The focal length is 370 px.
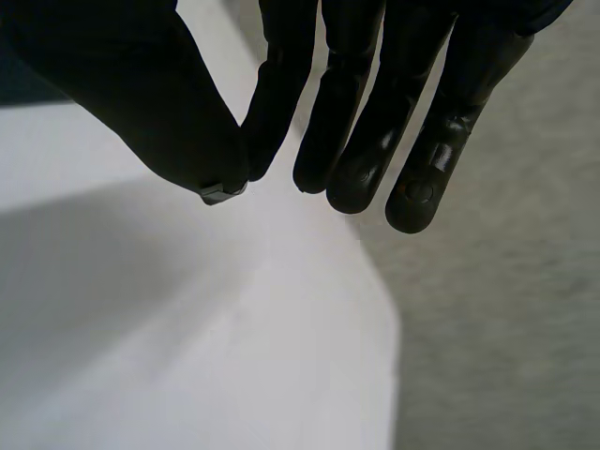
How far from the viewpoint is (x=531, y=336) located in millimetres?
604

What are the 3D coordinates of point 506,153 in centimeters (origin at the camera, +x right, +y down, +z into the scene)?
(30.8, -10.1, 53.9)

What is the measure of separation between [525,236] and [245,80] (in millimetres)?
487

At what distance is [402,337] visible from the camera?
67.5 centimetres

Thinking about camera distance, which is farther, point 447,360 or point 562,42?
point 447,360

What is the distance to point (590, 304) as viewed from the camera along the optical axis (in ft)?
1.847

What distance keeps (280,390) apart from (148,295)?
13.6 centimetres

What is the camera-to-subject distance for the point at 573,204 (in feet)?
1.745

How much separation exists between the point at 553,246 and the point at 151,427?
59.5 cm

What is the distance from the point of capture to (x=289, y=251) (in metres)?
0.414

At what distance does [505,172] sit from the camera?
0.547 metres

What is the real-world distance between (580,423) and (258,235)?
663 millimetres

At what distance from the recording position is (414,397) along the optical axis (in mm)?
706

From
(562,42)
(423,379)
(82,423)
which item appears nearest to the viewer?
(82,423)

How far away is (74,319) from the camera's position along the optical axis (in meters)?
0.185

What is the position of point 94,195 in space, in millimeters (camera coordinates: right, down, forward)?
(-126, -16, 228)

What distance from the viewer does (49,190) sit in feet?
0.670

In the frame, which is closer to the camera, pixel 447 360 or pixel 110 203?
pixel 110 203

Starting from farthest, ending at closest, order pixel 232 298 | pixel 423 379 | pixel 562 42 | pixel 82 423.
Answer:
pixel 423 379 > pixel 562 42 > pixel 232 298 > pixel 82 423

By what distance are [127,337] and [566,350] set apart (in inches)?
26.55

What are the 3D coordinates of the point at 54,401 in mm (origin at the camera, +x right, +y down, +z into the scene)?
(-108, 80, 163)

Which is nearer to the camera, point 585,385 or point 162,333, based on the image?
point 162,333

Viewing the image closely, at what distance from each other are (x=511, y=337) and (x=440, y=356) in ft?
0.403
